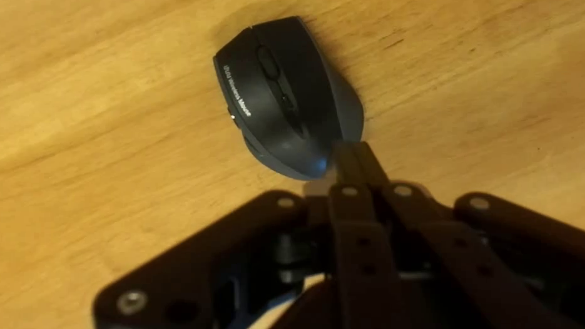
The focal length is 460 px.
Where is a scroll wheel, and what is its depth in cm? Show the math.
Position in the image: (264, 54)
Endpoints: (260, 47), (275, 79)
Span in pixels = √((275 − 260)² + (79 − 47)²) = 35 px
Actual span ≈ 1.9 cm
Distance from the camera = focal length × actual span ÷ span in pixels = 460 × 1.9 ÷ 35 = 25.0 cm
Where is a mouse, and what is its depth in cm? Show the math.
Position in the image: (295, 110)
Endpoints: (241, 134), (332, 65)
Span in pixels = √((332 − 241)² + (134 − 65)²) = 114 px
Actual span ≈ 6.2 cm
Distance from the camera = focal length × actual span ÷ span in pixels = 460 × 6.2 ÷ 114 = 25.0 cm
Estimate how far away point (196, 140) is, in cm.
28.2
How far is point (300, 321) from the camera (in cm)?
8.4
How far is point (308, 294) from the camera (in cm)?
9.2
